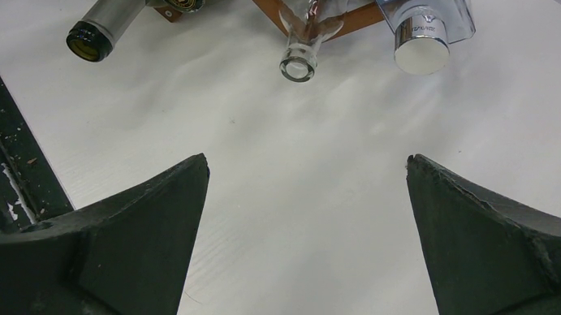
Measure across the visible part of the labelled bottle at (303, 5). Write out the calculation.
Actual size ≈ 6.3 cm
Opposite edges: (281, 0), (343, 15)
Size in pixels = sqrt((343 - 281)^2 + (15 - 0)^2) = 64 px
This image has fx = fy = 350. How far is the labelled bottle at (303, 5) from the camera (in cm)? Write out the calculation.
Distance from the camera = focal length * actual size / size in pixels = 350 * 6.3 / 64 = 34.5 cm
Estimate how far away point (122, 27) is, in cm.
27.4
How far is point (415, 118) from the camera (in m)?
0.375
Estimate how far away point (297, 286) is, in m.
0.261
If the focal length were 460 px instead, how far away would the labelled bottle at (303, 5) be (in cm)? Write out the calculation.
Distance from the camera = focal length * actual size / size in pixels = 460 * 6.3 / 64 = 45.3 cm
